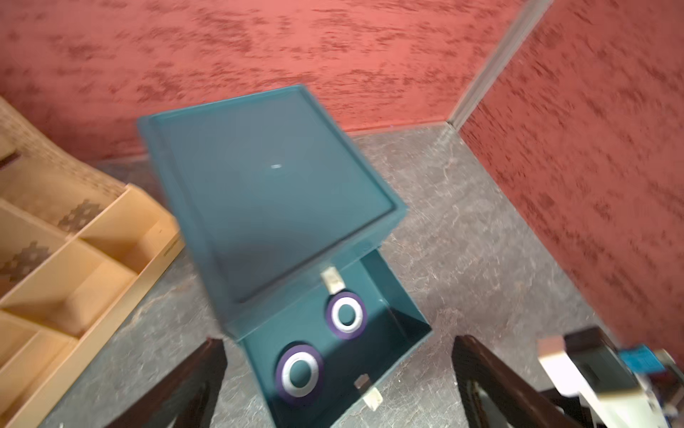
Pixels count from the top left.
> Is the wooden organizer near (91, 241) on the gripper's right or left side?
left
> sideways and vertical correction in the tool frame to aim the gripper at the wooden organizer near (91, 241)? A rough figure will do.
left: 311 mm and down: 78 mm
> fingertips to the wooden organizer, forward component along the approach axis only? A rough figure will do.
190 mm
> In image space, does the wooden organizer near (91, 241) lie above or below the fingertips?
above
